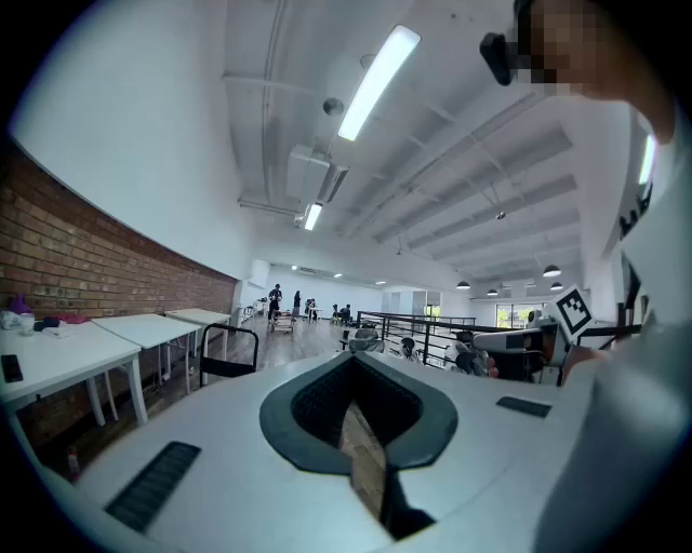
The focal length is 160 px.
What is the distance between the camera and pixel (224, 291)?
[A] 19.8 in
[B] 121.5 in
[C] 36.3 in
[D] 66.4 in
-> [B] 121.5 in
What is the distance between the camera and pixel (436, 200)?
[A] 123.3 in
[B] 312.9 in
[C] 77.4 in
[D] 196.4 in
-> [A] 123.3 in
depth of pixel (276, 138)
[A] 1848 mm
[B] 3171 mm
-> [A] 1848 mm
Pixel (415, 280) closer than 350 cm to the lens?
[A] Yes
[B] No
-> [B] No
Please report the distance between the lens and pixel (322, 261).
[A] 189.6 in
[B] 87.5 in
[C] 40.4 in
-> [A] 189.6 in
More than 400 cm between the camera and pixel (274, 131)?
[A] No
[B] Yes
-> [A] No
